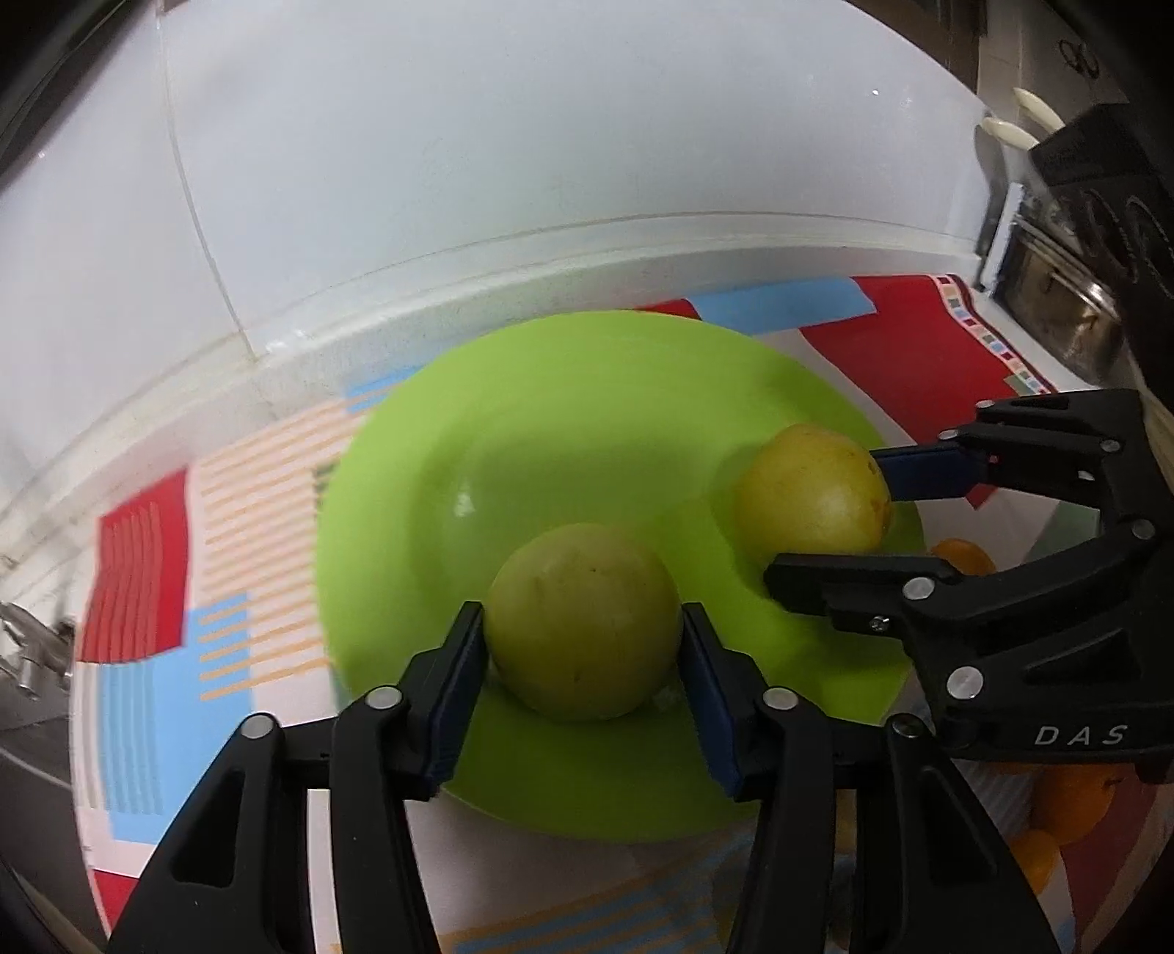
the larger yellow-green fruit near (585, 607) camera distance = 9.2 centimeters.
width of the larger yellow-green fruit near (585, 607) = 4.6 centimeters.
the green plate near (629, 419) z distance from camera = 18.2 centimeters.
